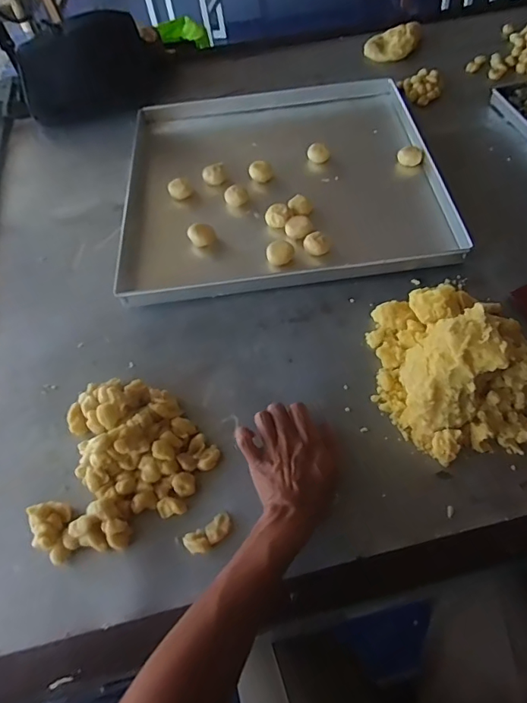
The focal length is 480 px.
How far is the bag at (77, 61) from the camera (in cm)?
95.4
